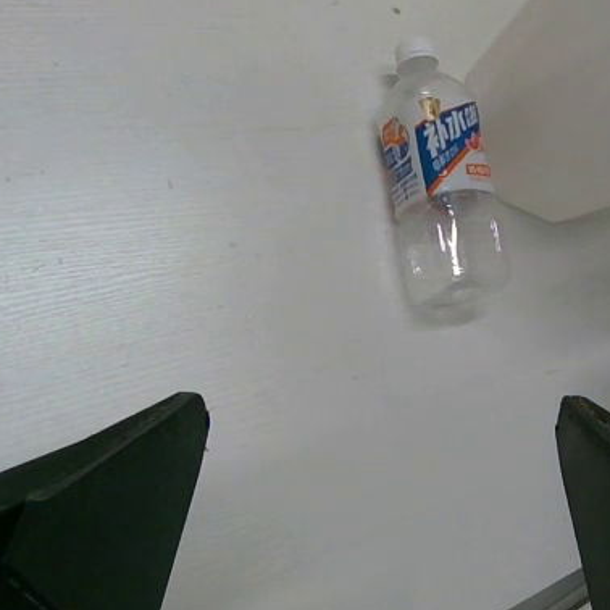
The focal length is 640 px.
Q: Still short of the labelled bottle @ (x=439, y=176) after the jaws advance 0.6 meters straight ahead?
A: no
Q: Is the labelled bottle @ (x=439, y=176) to the gripper's left or to its right? Reply in plain English.
A: From what I can see, right.
